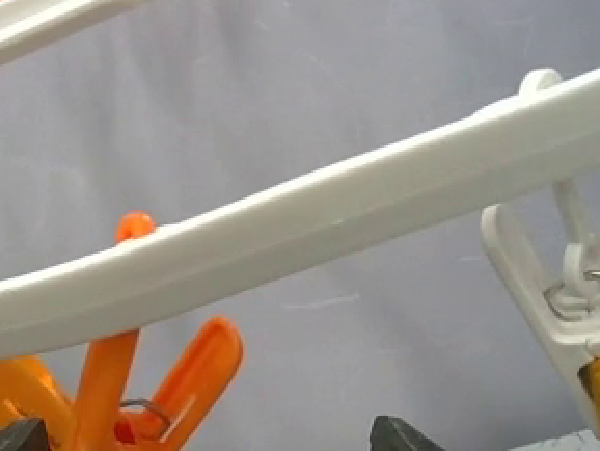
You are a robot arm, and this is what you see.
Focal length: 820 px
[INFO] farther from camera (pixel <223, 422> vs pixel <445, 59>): pixel <223, 422>
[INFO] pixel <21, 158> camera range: 0.593 metres
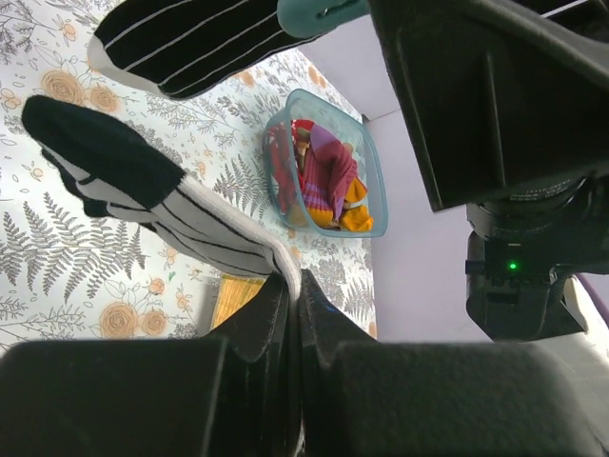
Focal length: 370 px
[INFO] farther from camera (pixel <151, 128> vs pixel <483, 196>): pixel <151, 128>
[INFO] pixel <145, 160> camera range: 0.103 metres
